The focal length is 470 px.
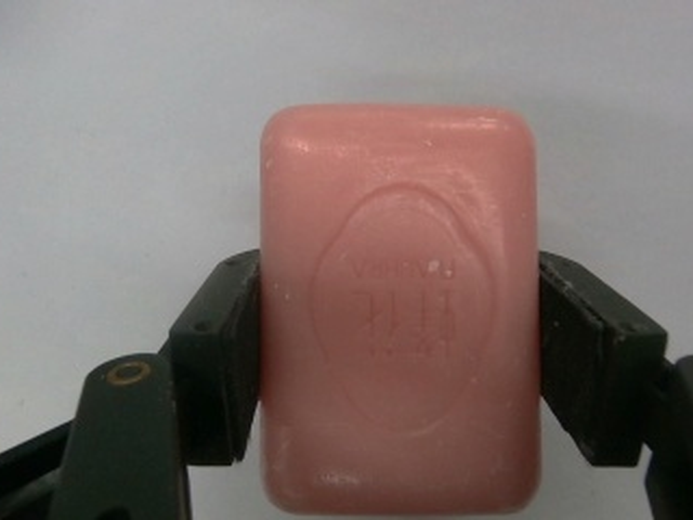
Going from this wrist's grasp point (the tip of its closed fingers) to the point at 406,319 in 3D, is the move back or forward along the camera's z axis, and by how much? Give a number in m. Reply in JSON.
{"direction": "back", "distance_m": 0.040}

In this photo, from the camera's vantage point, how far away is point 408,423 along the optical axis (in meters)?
0.074

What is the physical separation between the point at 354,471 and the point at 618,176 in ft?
0.335

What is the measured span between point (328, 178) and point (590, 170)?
0.086m

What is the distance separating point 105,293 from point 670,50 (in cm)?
17.3

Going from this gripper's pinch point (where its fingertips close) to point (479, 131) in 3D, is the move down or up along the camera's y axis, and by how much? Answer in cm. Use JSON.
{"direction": "up", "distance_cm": 2.6}

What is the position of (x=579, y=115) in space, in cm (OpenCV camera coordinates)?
(6.3, -3.9, 12.5)

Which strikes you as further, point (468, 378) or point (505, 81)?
point (505, 81)

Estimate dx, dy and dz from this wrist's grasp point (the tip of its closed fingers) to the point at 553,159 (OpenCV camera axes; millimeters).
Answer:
(45, -34, 13)

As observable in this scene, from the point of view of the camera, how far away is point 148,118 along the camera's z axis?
144 millimetres

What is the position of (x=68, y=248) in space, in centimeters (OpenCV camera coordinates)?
(-8.5, -0.4, 14.5)

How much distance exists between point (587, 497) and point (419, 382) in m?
0.079

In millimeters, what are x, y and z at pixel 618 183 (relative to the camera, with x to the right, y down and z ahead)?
(72, -20, 123)

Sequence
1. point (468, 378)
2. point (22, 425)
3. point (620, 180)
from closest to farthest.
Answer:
point (468, 378) → point (620, 180) → point (22, 425)

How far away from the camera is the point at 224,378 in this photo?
0.211 ft

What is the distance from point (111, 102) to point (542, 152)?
0.423 feet

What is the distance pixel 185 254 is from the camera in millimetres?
139

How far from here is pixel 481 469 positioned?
2.93 inches

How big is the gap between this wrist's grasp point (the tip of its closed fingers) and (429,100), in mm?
56

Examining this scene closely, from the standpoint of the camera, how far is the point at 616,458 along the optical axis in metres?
0.067

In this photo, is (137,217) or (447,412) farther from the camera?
(137,217)

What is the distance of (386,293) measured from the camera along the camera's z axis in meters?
0.072

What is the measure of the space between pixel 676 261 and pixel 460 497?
0.089 meters

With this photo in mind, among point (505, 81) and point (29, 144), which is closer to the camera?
point (505, 81)

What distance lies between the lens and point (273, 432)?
77 mm

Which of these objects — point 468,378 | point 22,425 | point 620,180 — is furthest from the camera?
point 22,425

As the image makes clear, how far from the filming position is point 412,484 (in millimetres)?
74
